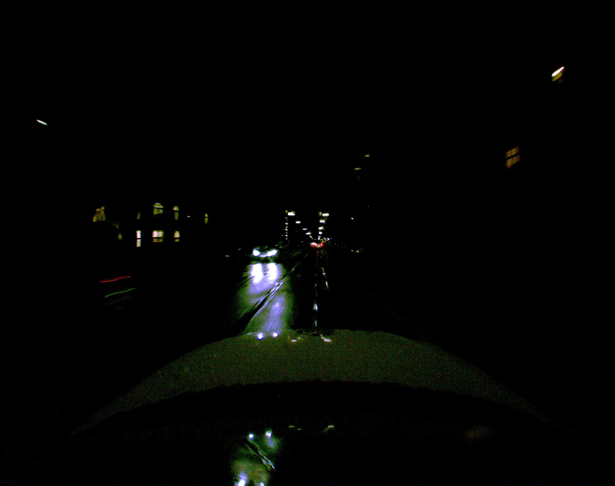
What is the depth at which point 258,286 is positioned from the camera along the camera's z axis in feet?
26.5

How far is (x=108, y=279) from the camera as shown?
15.4ft

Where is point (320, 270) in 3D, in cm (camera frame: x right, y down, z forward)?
(49, 155, 1253)

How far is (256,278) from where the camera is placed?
391 inches

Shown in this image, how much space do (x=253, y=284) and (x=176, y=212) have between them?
29.7 metres

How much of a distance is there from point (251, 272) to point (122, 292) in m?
7.36

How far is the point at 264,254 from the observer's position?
68.9 feet

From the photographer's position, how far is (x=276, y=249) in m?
21.5

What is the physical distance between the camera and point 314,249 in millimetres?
59643

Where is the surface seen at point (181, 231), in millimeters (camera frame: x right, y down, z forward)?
(-18664, -1397, 33070)

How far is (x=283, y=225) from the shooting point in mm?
60606

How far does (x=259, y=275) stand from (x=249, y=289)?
144 inches

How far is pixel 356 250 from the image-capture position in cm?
2963

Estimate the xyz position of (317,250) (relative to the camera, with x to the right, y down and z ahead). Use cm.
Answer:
(150, 232, 5956)

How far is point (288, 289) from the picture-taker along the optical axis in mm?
7648
